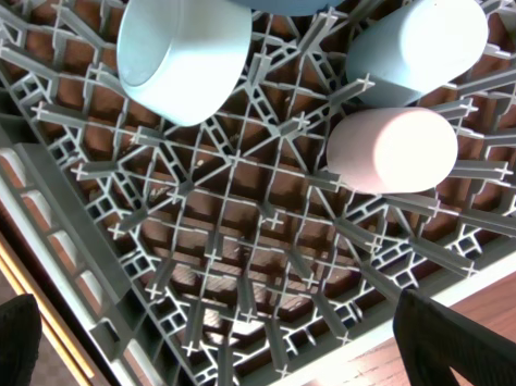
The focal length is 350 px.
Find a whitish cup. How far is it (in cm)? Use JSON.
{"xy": [393, 147], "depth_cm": 23.9}
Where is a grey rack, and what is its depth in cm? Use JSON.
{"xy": [230, 218], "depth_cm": 35.0}
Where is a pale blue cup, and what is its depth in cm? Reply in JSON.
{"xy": [415, 44], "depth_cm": 23.4}
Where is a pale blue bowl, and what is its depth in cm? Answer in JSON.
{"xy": [181, 54], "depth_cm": 22.8}
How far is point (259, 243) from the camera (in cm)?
34.7
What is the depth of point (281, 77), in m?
0.330
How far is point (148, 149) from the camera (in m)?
0.339
